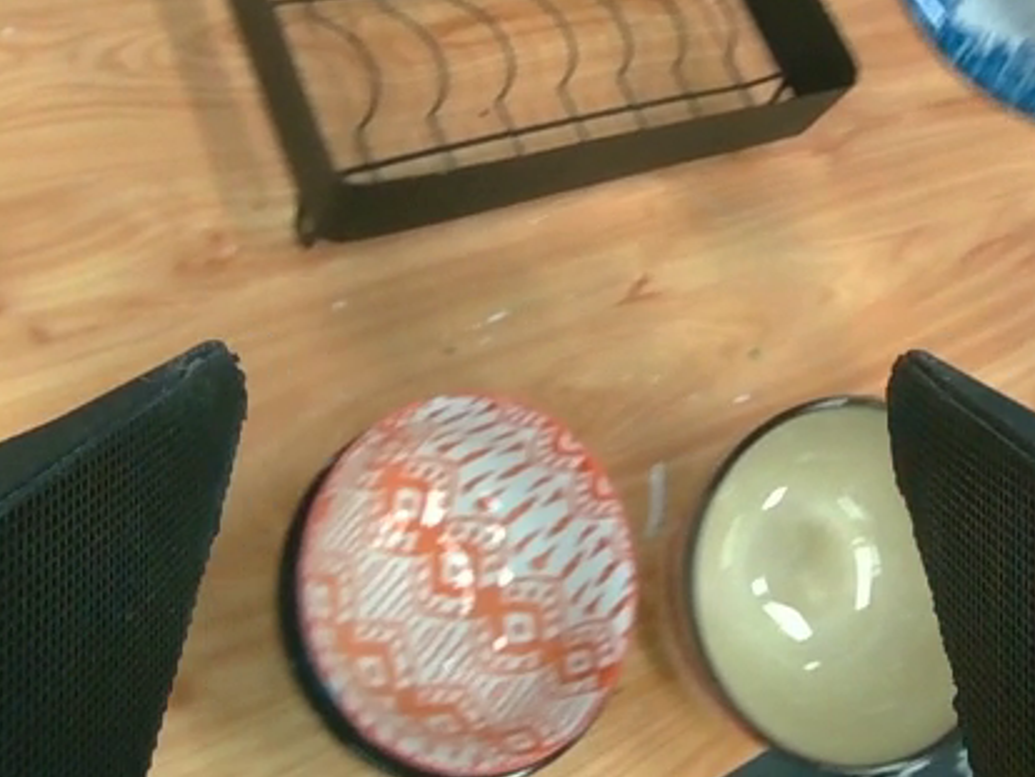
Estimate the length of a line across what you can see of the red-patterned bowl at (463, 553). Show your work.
Real size ≈ 11.9 cm
Opposite edges: (283, 590), (636, 590)
Size in the image = 636 − 283 = 353 px
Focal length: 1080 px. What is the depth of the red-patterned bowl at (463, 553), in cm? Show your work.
Distance from the camera = focal length × real size / size in the image = 1080 × 11.9 / 353 = 36.4 cm
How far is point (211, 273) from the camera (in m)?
0.445
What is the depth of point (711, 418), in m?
0.505
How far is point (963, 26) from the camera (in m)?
0.299
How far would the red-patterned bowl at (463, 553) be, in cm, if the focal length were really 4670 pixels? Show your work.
Distance from the camera = focal length × real size / size in the image = 4670 × 11.9 / 353 = 157.4 cm
